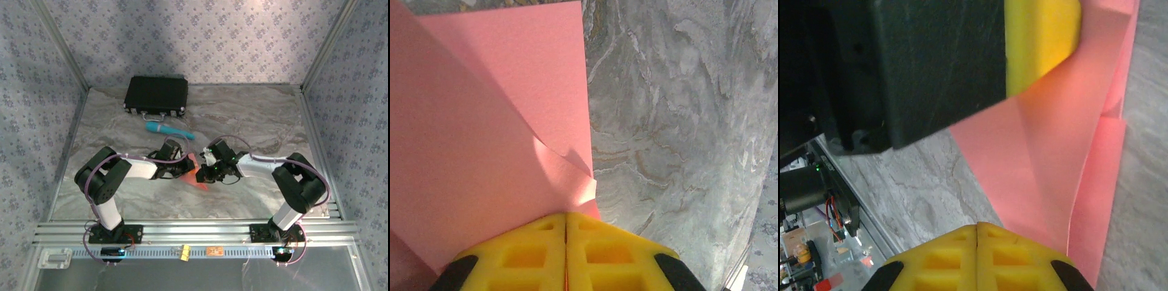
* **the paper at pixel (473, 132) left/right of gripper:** left
